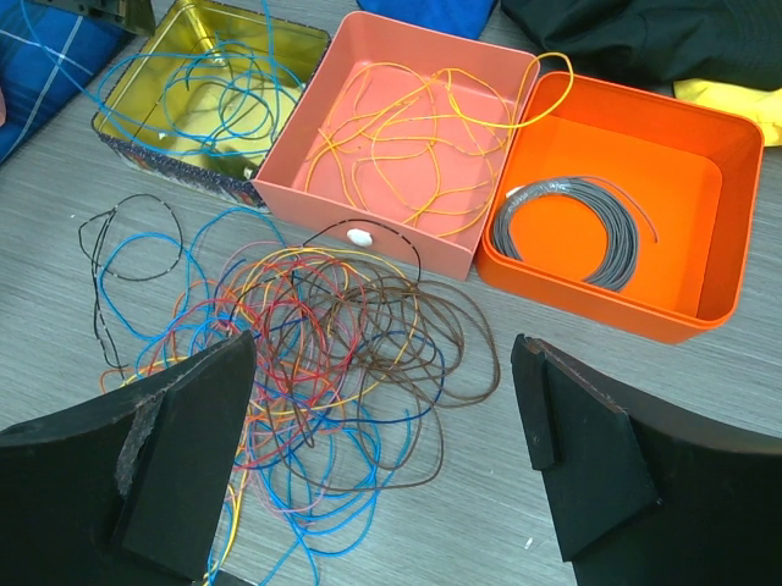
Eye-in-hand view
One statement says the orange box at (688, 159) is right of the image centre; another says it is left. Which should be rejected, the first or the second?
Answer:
the second
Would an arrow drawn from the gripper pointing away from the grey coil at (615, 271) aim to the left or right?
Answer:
left
